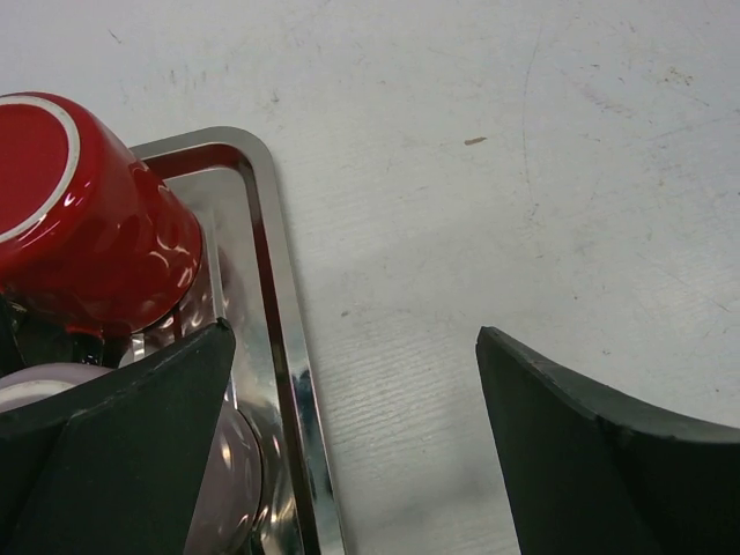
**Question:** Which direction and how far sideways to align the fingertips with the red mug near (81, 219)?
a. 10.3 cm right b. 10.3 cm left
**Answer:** b

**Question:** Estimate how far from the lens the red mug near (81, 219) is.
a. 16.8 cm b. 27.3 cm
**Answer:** a

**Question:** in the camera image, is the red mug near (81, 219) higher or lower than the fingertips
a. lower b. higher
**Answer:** b

